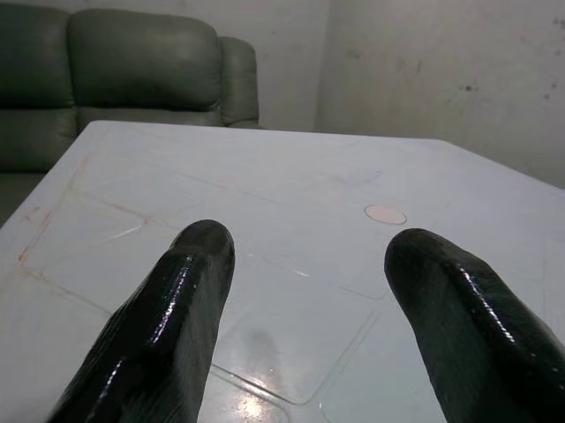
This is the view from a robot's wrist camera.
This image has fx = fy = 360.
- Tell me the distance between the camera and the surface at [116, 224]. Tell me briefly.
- 0.336 meters, roughly.
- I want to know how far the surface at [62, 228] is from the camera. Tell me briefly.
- Looks like 0.318 meters.
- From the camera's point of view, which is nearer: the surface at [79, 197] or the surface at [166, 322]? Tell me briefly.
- The surface at [166, 322] is closer to the camera.
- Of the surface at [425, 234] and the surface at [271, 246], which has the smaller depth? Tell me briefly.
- The surface at [425, 234] is nearer the lens.
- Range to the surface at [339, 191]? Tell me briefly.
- I'd estimate 0.472 meters.
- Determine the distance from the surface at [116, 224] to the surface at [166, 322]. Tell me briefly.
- approx 0.309 meters
